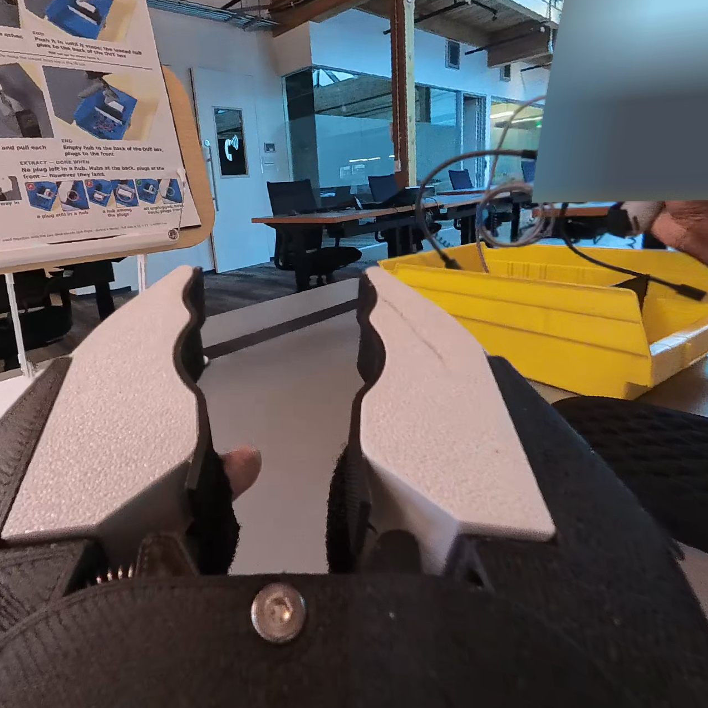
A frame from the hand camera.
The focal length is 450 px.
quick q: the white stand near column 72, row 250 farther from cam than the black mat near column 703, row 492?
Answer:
yes
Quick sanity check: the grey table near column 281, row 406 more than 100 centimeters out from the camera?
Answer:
no
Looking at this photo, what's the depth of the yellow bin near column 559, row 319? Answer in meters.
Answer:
0.426 meters
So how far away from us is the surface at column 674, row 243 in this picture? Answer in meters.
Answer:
0.437 meters
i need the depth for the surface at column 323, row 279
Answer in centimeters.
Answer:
337.3 centimeters
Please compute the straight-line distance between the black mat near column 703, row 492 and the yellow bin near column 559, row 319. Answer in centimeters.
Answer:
17.7 centimeters
